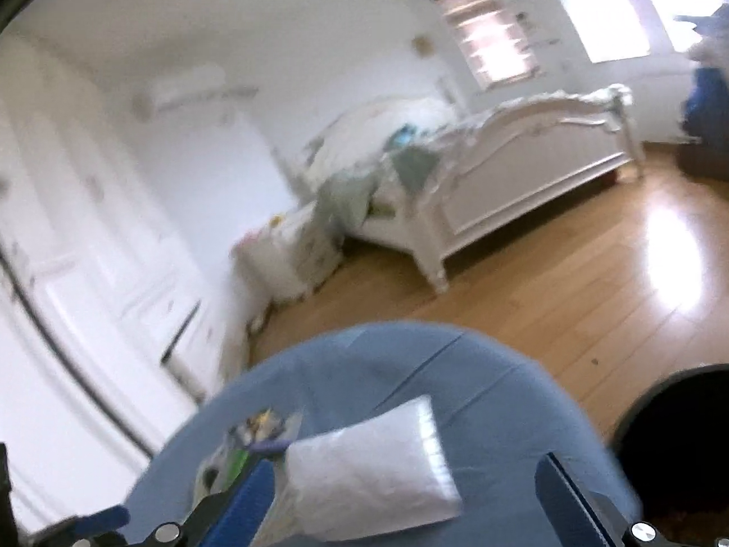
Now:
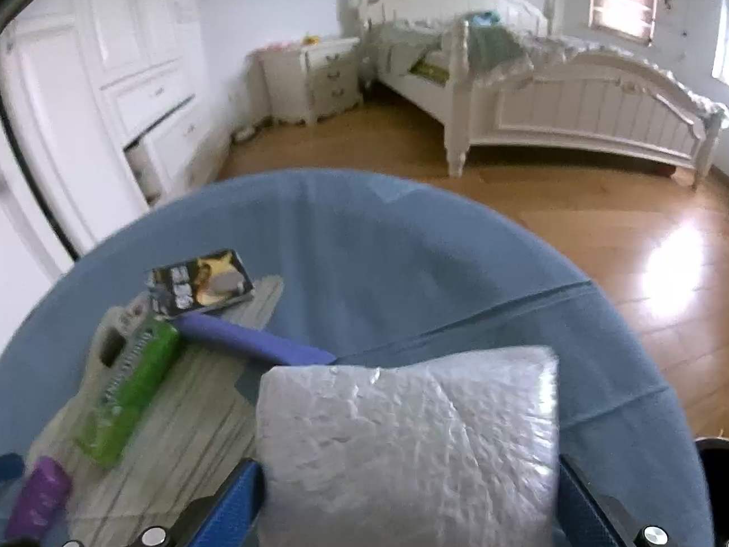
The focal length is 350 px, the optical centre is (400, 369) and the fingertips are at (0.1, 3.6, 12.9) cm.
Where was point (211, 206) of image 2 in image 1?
[248, 386]
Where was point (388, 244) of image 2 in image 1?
[350, 369]
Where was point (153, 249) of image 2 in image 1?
[221, 420]
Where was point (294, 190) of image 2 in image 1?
[294, 362]
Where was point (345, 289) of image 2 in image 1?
[333, 402]
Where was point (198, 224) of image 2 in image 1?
[245, 397]
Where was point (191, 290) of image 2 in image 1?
[252, 433]
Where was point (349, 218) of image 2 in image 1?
[328, 365]
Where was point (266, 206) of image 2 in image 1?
[282, 376]
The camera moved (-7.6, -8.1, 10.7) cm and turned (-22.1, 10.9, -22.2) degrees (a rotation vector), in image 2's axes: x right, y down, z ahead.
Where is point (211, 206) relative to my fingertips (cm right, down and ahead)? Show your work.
Match in image 1: (248, 386)
Lens distortion: too large to triangulate
Depth ≈ 24.3 cm
Right of the camera ≈ -16.2 cm
Down from the camera ≈ -14.0 cm
Offset = (right, down, depth) - fingertips = (-16.2, -14.0, 24.3) - (0.1, 3.6, 12.9) = (-16.3, -17.6, 11.4) cm
Is that point where the fingertips would close? no
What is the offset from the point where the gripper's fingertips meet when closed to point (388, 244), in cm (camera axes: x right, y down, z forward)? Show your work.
Match in image 1: (350, 369)
Lens distortion: small
Corrected for the turn = (350, 369) rotated by (22.1, -10.9, 22.2) degrees = (305, 190)
Disparity in x = 305 - 388 = -83 px
Pixels from centre = 305 - 400 = -95 px
Depth = (focal length · move right - pixels from centre · move ahead) / disparity = (350 · (-7.6) - (-95) · 10.7) / (-83) = (-2660 - (-1016.5)) / (-83) = -1643.5 / (-83) = 19.8 cm
Right of the camera ≈ -0.7 cm
Down from the camera ≈ -7.4 cm
Offset = (right, down, depth) - fingertips = (-0.7, -7.4, 19.8) - (0.1, 3.6, 12.9) = (-0.8, -11.0, 6.9) cm
Is that point where the fingertips would close? no
